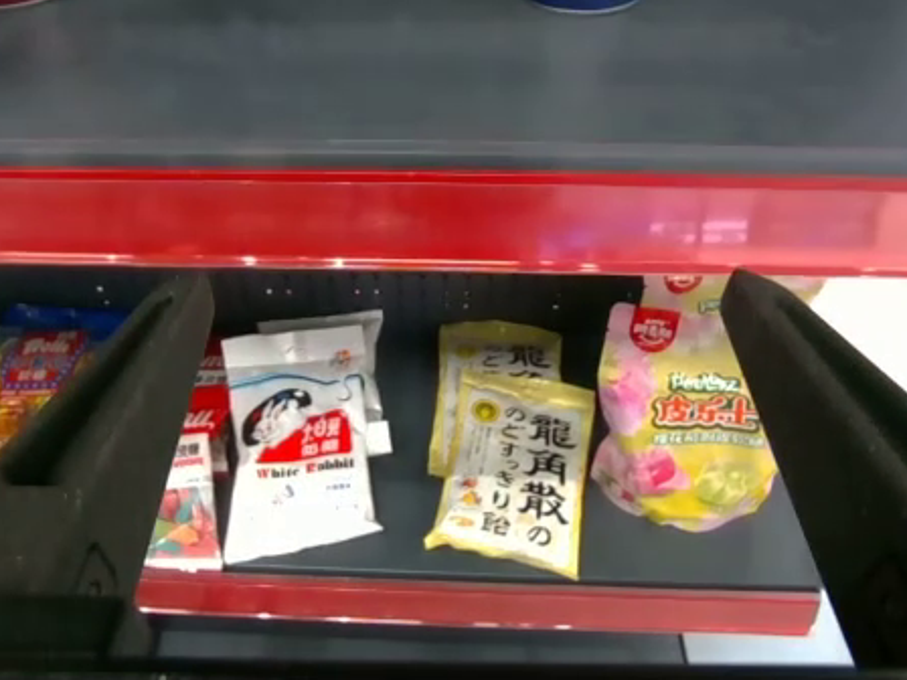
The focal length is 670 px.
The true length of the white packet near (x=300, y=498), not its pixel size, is 0.210 m.
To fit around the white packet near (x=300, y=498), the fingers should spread 0.117 m.
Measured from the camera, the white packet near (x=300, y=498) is 0.601 m away.
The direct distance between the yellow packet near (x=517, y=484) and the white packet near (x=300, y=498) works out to 0.195 m.
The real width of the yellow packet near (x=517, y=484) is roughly 0.121 m.
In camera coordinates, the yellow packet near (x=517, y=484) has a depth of 0.609 m.
